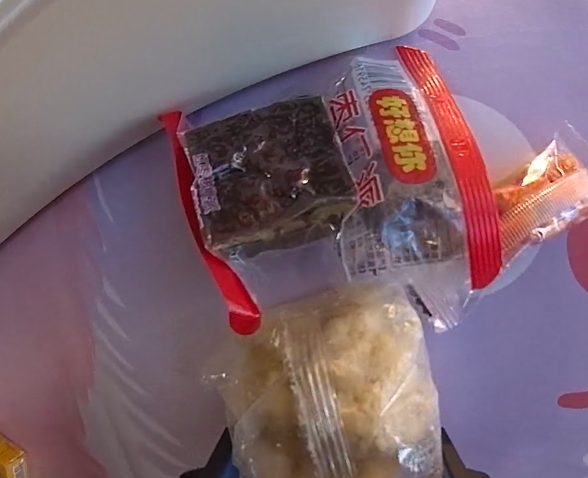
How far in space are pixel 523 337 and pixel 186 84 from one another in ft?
0.417

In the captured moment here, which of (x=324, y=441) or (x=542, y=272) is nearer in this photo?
(x=324, y=441)

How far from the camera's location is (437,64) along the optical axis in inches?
4.62

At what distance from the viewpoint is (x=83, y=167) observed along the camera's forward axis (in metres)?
0.124

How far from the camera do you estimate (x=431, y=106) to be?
3.90 inches

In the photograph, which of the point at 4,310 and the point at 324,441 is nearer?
the point at 324,441

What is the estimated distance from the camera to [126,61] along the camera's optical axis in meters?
0.081

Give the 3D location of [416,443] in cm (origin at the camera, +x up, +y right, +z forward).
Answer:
(-4.8, 2.9, 8.0)

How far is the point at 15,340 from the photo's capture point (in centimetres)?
14.6

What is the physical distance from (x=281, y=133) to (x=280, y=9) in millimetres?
34

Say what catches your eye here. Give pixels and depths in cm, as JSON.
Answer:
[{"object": "red-edged wrapper", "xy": [269, 176], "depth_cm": 9.9}, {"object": "small orange-brown packet", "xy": [549, 188], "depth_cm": 9.1}]

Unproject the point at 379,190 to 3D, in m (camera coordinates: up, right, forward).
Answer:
(0.012, 0.020, 0.093)

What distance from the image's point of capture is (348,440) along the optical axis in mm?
80

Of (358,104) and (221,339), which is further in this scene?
(221,339)

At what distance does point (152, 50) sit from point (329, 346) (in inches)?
3.24

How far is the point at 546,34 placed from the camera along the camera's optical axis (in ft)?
0.363

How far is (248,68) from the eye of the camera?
0.109m
